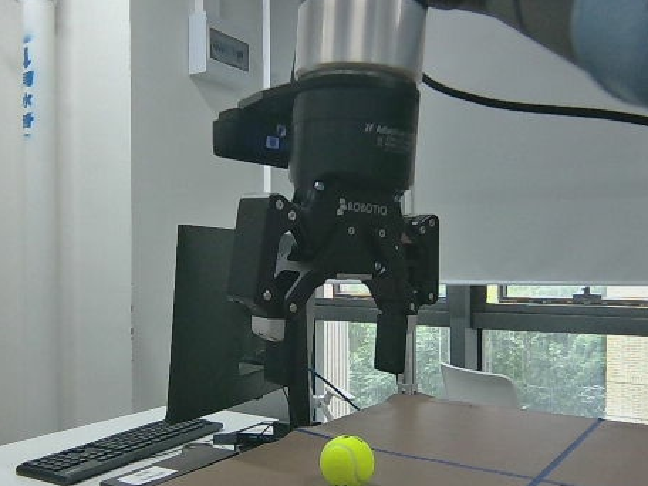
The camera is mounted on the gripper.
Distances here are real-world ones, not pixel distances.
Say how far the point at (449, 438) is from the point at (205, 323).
Roughly 17 in.
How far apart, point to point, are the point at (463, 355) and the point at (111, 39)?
Roughly 72 in.
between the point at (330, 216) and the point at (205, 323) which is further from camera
The point at (205, 323).
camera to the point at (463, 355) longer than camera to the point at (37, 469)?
Yes.
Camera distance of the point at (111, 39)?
Roughly 95 in.
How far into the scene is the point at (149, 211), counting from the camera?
Roughly 96 in.
